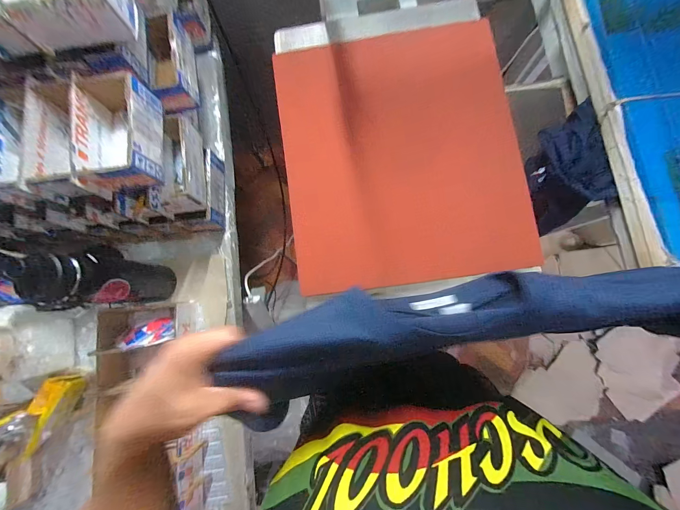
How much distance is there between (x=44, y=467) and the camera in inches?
22.99

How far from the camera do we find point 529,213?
47.7cm

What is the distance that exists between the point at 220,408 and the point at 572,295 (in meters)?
0.36

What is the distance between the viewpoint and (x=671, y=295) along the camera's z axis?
290mm

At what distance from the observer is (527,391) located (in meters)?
1.28

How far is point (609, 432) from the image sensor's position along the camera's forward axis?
4.158 feet

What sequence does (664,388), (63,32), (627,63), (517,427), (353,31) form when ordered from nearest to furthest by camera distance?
(517,427)
(63,32)
(627,63)
(353,31)
(664,388)

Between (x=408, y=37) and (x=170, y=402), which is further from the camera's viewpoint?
(x=408, y=37)

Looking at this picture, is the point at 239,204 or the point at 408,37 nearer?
the point at 408,37

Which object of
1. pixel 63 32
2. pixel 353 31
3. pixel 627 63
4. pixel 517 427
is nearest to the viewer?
pixel 517 427

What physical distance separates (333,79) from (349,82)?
0.03 m

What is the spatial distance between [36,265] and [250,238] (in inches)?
44.83

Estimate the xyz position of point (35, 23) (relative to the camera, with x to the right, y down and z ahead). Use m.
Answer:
(-0.419, -0.318, 0.399)

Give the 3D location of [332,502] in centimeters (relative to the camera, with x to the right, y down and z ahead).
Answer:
(-0.5, 17.3, 20.2)

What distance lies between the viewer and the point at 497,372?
1.27 metres

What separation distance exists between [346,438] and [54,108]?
0.66 meters

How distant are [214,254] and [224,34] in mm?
570

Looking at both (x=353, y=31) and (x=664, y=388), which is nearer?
(x=353, y=31)

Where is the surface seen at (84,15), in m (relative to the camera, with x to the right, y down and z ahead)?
(-0.354, -0.331, 0.402)

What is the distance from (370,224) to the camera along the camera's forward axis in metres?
0.50

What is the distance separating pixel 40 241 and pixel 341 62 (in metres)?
0.72

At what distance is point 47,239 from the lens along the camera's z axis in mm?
614

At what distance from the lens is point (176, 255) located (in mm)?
649
